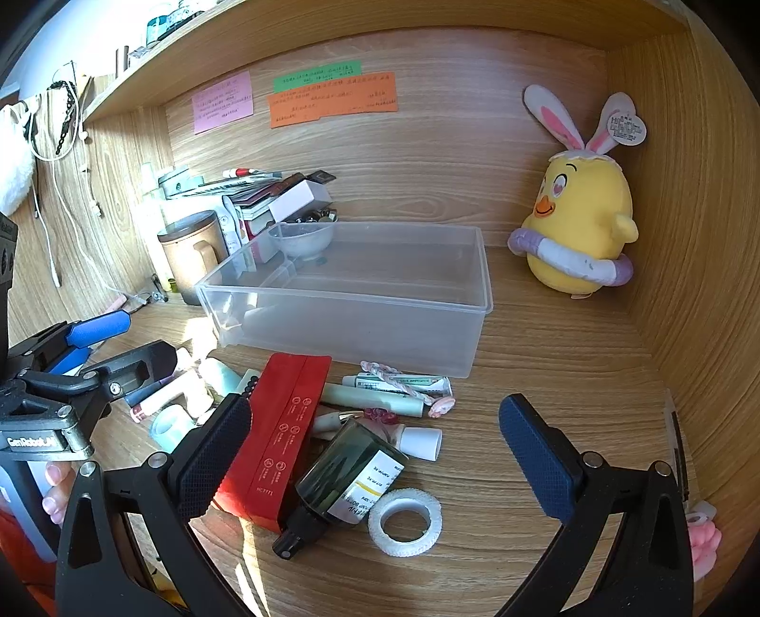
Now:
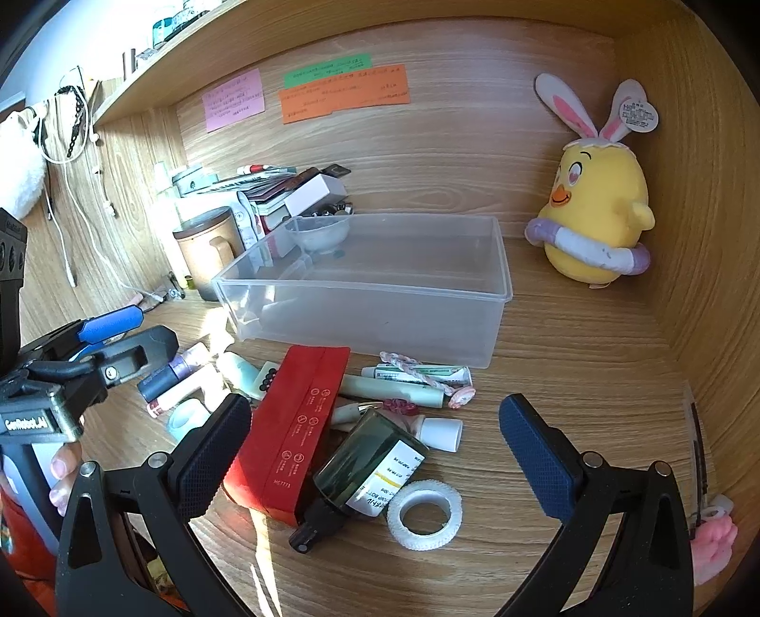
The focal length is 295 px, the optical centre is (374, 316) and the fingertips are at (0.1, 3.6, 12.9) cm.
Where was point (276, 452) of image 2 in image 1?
[259, 459]
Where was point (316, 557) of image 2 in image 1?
[299, 563]
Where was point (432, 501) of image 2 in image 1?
[412, 509]
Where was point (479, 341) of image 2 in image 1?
[460, 351]
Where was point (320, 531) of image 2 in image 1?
[303, 538]
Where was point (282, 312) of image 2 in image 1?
[265, 319]
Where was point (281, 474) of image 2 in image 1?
[263, 482]
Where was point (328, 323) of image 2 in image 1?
[310, 331]
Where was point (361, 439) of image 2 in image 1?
[342, 447]
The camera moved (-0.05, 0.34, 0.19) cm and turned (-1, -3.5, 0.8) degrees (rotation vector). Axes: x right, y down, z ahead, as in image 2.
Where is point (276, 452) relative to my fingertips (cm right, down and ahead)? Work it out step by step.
Same point in image 1: (259, 459)
Lens distortion: too large to triangulate
Depth ≈ 15.6 cm
Right of the camera ≈ -5.9 cm
Down from the camera ≈ 8.1 cm
Offset = (right, down, depth) − fingertips = (-5.9, 8.1, 15.6) − (0.1, 3.6, 12.9) = (-6.0, 4.5, 2.7) cm
Would closing now pinch that exact spot? no
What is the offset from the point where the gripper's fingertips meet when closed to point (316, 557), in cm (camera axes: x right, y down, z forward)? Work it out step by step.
Same point in image 1: (299, 563)
Lens distortion: too large to triangulate
Depth ≈ 12.4 cm
Right of the camera ≈ -3.4 cm
Down from the camera ≈ 13.8 cm
Offset = (right, down, depth) − fingertips = (-3.4, 13.8, 12.4) − (0.1, 3.6, 12.9) = (-3.5, 10.2, -0.5) cm
Would closing now pinch that exact spot? no
